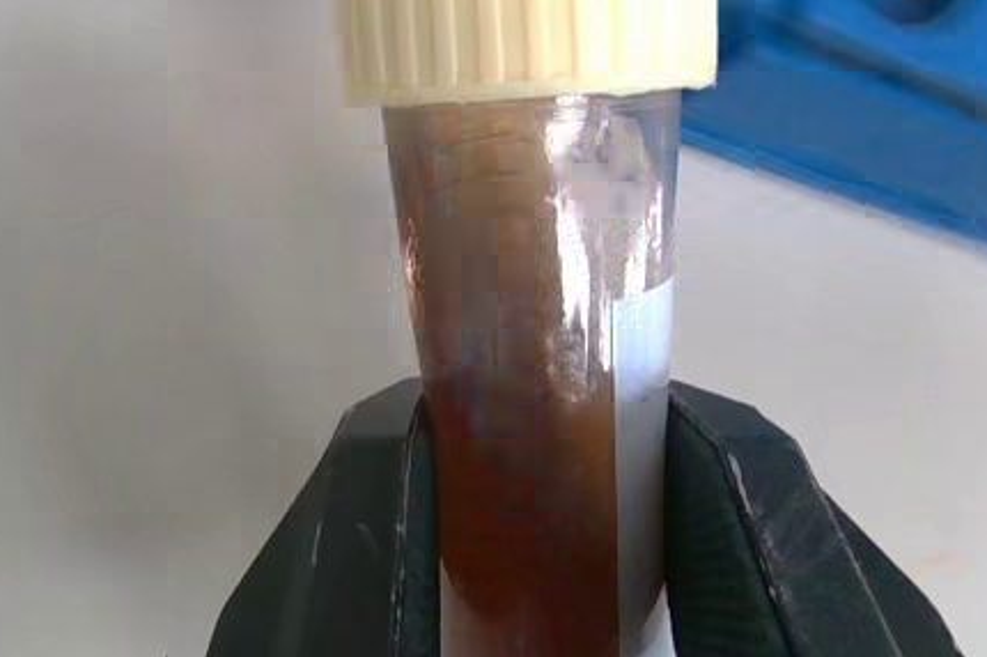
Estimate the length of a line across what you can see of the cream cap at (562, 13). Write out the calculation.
True size ≈ 3.3 cm
Edges: (340, 26), (715, 5)
Size in the image = √((715 − 340)² + (26 − 5)²) = 376 px
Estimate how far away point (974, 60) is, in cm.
14.1
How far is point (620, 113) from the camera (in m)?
0.076
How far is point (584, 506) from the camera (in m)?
0.083
